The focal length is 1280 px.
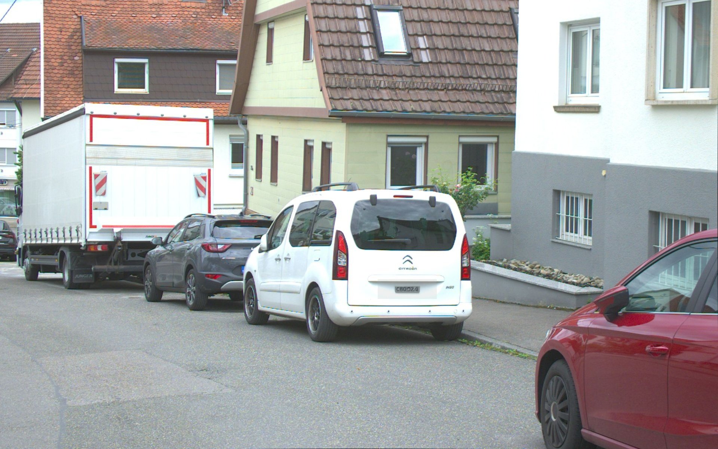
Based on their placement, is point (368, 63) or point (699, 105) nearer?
point (699, 105)

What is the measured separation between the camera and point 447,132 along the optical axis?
2530 centimetres

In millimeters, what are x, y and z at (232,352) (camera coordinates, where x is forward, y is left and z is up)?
(13792, 1337, -1412)

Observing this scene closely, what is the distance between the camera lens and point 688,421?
19.7 feet

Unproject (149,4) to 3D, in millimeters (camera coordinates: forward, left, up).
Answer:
(47401, 7682, 7914)

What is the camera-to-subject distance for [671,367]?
623cm

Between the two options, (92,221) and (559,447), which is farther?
(92,221)

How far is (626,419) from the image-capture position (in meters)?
6.70

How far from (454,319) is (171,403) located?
4.81m

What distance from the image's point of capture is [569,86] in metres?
20.7

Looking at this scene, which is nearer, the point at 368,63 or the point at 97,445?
the point at 97,445

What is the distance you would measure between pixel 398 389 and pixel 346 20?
1605 centimetres

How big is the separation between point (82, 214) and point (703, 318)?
20.5m

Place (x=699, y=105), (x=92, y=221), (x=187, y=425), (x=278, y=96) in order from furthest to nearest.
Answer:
(x=278, y=96) → (x=92, y=221) → (x=699, y=105) → (x=187, y=425)

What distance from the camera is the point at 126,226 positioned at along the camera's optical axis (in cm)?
2435

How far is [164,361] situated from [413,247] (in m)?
3.04

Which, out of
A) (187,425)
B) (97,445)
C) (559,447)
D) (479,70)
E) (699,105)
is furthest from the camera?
(479,70)

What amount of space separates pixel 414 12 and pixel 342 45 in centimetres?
191

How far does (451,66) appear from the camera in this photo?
25984 millimetres

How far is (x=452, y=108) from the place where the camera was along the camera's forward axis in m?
25.2

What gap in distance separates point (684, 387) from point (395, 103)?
19.3 metres

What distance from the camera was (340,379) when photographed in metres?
11.5

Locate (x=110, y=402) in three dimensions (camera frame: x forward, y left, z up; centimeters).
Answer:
(1052, 202, -149)
